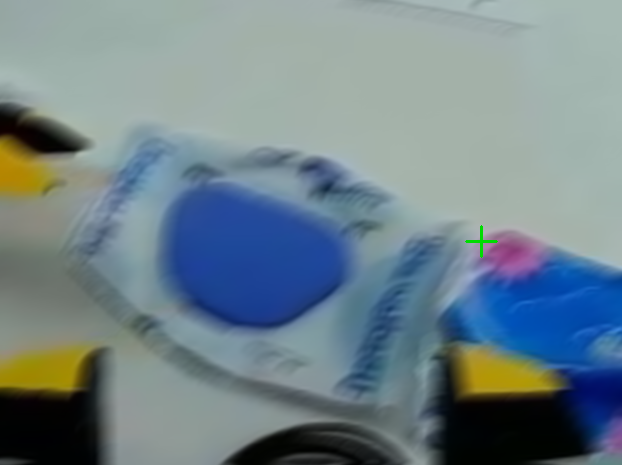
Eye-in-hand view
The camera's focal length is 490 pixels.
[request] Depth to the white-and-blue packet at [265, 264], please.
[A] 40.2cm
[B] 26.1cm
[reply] [B] 26.1cm
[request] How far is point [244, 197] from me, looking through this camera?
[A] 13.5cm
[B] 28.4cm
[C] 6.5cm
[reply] [B] 28.4cm
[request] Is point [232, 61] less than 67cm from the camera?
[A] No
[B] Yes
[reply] [B] Yes
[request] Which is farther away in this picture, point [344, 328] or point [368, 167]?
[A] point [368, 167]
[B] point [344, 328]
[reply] [A] point [368, 167]
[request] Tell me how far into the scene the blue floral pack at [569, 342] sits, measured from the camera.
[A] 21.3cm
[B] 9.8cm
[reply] [A] 21.3cm
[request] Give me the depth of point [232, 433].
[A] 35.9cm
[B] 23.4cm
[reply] [B] 23.4cm
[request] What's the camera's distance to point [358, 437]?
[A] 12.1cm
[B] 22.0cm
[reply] [B] 22.0cm
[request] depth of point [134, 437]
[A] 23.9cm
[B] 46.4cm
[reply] [A] 23.9cm
